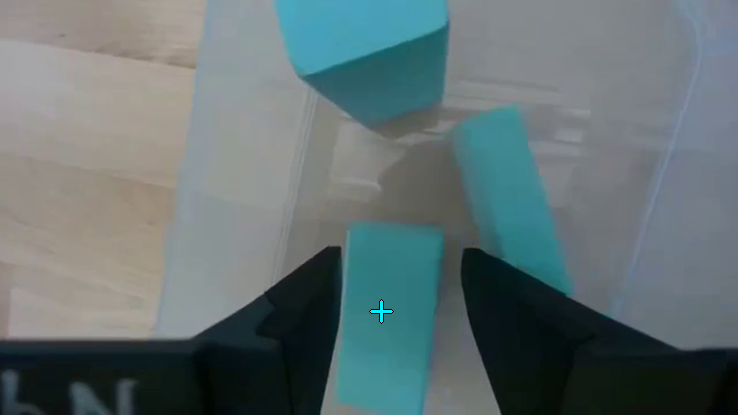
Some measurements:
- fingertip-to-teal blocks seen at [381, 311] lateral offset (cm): 0.7 left
